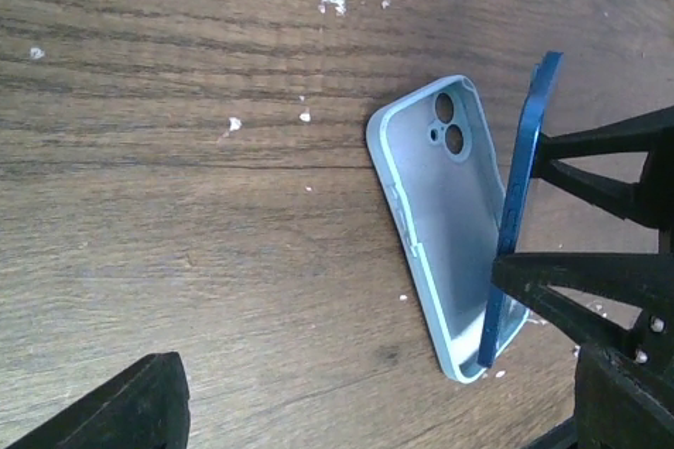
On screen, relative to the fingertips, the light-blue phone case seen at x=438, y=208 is higher.
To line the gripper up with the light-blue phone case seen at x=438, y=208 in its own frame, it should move 3.1 centimeters right and 6.1 centimeters down.
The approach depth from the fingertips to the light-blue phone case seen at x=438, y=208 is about 18.1 centimeters.
